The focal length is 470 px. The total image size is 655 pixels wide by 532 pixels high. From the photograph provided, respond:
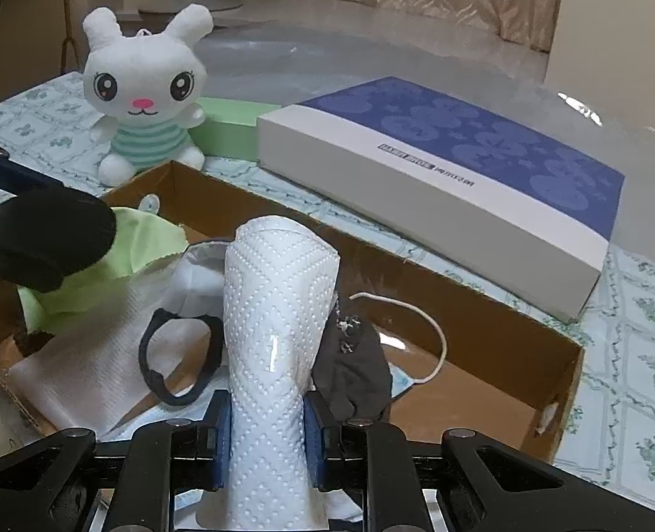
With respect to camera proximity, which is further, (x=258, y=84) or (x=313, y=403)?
(x=258, y=84)

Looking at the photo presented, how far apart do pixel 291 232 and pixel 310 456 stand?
84mm

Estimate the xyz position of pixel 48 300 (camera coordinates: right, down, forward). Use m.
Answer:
(-0.182, 0.021, 0.266)

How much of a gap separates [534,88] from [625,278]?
2.176 feet

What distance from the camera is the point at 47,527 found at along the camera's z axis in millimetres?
52

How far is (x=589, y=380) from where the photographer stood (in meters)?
0.30

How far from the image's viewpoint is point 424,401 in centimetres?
27.9

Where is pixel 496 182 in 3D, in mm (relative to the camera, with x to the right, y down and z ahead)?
(154, -76, 399)

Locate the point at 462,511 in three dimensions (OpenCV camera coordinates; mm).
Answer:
(27, 45, 76)

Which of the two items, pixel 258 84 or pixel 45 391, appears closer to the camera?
pixel 45 391

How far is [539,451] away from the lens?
209 mm

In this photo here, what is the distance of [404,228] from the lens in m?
0.41

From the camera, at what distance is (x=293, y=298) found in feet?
0.50

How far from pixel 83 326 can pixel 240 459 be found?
0.674 ft

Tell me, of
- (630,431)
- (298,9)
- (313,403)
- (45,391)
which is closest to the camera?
(313,403)

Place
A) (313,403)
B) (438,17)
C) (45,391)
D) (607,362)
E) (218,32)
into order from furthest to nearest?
(438,17), (218,32), (607,362), (45,391), (313,403)

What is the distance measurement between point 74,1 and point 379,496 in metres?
1.78

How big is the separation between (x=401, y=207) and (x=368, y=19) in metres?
1.34

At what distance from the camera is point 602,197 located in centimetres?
41.4

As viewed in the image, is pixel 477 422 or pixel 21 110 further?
pixel 21 110

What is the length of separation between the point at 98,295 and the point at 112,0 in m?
1.66

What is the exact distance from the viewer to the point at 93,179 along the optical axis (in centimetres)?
45.3

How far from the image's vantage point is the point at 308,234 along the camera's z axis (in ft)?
0.56
